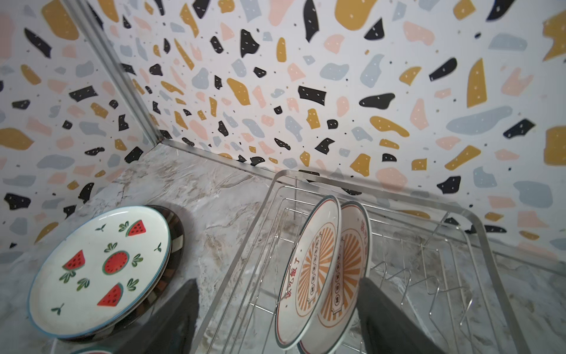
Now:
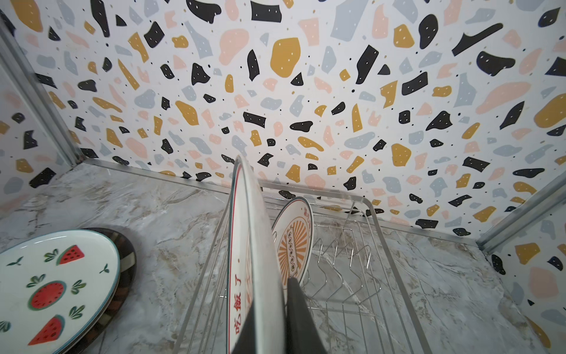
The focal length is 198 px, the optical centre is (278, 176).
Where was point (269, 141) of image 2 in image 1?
[330, 122]
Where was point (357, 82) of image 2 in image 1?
[490, 18]
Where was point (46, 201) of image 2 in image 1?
[131, 176]
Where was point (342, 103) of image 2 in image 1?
[452, 61]
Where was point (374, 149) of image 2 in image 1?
[506, 135]
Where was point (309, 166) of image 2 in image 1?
[385, 157]
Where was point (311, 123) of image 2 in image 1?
[393, 96]
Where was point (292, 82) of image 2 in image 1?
[366, 36]
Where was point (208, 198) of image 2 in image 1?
[259, 185]
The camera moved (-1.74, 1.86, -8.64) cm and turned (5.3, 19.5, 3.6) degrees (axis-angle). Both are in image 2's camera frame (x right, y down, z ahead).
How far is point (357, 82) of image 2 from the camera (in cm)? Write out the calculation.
Match in image 1: (490, 18)
Lens distortion: small, but non-square pixels can throw off triangulation
Depth ~ 38.0 cm
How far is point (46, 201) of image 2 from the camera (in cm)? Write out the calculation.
Match in image 1: (131, 176)
Lens distortion: small
Corrected for the turn = (131, 176) rotated by (-5.3, -19.5, -3.6) degrees = (-18, 215)
Disparity in x = -18 - 46 = -64 px
Pixels from centre = -18 - 278 = -296 px
Depth = (focal length * move right - pixels from centre * move ahead) / disparity = (198 * (-1.74) - (-296) * (-8.64)) / (-64) = (-344.52 - 2557.44) / (-64) = -2901.96 / (-64) = 45.3 cm
